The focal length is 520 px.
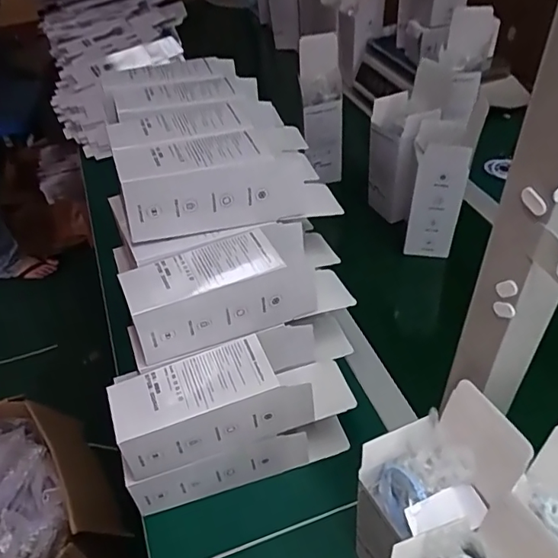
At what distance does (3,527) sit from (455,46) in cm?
118.7

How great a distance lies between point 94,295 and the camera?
189.6cm

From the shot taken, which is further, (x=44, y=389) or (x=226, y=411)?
(x=44, y=389)

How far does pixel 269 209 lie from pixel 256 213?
0.050 feet

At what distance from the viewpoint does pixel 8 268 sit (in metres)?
1.93

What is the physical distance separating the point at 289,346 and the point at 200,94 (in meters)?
0.35

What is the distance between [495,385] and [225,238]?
1.012 feet

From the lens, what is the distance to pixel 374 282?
0.88 meters

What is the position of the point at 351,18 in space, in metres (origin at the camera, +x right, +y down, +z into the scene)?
(0.154, -0.556, 1.137)

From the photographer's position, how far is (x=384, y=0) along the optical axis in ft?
3.71

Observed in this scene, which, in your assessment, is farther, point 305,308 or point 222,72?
point 222,72

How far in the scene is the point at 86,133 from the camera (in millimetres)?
1136

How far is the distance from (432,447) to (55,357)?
5.310 feet

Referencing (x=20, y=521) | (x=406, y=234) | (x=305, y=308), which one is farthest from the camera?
(x=20, y=521)

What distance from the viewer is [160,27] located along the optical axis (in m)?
1.39

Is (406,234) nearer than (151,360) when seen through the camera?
No

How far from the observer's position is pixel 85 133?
113.6cm

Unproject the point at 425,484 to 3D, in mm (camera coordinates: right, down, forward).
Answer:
(110, 154, 380)

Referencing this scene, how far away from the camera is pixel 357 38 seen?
116.3 centimetres

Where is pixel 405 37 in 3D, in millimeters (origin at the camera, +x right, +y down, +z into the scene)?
(257, -488, 1077)

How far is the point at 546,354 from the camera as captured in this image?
29.38 inches

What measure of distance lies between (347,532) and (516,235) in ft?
1.22

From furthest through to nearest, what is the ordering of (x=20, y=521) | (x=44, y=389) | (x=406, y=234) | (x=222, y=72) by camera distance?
(x=44, y=389)
(x=20, y=521)
(x=406, y=234)
(x=222, y=72)
